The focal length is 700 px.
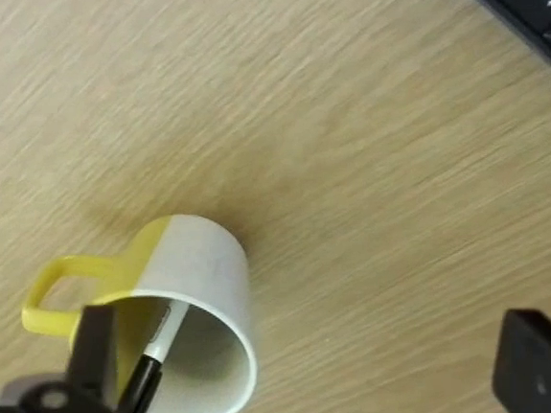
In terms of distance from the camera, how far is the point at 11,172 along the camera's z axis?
1.373 ft

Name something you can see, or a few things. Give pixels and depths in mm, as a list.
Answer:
- marker (152, 359): 374 mm

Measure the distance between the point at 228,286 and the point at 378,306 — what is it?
12.6cm

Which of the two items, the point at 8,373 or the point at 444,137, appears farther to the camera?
the point at 8,373

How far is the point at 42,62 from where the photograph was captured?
1.251ft

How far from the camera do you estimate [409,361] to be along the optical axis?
475 mm

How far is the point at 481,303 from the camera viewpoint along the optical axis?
44.5 cm

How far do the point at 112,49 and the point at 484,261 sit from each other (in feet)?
0.80

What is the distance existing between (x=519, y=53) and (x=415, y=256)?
128 millimetres

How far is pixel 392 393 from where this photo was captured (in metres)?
0.49

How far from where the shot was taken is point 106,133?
40.1 cm

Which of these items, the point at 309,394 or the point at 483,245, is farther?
the point at 309,394

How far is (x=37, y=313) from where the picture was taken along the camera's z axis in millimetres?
360

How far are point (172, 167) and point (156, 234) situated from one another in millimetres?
44

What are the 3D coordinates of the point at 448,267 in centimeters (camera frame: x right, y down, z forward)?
(10.1, 3.7, 43.3)

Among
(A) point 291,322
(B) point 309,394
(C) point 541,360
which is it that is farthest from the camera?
(B) point 309,394

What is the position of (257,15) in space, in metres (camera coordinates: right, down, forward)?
(-0.010, -0.096, 0.362)

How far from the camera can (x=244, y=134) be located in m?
0.40
